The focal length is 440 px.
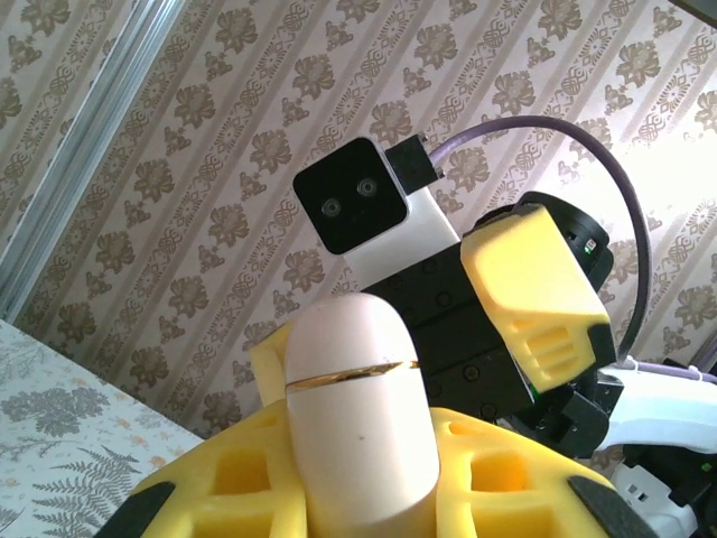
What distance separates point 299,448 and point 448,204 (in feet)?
2.143

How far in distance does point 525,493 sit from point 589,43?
785mm

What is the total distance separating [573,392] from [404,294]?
142mm

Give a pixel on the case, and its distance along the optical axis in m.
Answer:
[356,415], 0.061 m

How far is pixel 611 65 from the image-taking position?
2.177 feet

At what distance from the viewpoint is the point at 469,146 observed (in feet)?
2.234

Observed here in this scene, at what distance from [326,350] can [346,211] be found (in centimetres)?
12.7

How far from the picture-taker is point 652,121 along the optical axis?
66.6cm

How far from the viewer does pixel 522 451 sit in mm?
69

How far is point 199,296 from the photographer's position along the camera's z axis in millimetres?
707

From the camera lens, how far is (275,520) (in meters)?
0.054

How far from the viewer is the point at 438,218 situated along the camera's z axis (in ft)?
0.663

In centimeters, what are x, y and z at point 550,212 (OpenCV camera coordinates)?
(10.4, -3.2, 24.0)

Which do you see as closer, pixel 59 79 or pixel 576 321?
pixel 576 321

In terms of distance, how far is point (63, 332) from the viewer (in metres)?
0.721

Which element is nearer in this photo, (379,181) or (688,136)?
(379,181)

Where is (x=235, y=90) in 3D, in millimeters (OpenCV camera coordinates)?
(-200, -284, 686)
